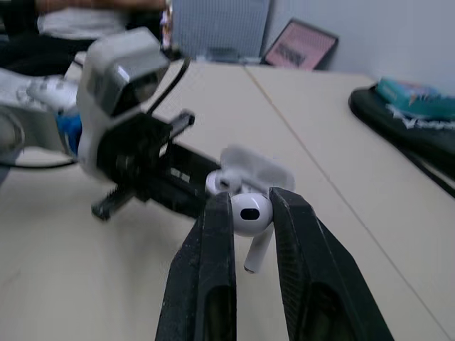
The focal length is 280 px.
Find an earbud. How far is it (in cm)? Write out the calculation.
Location: (252, 209)
Endpoints: (252, 193), (252, 236)
Span in the image = 236 − 193 = 43 px
Physical span ≈ 1.5 cm
Depth = focal length × physical span / span in the image = 280 × 1.5 / 43 = 9.8 cm
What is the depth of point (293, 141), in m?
0.47
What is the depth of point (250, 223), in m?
0.10
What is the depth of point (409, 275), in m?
0.29
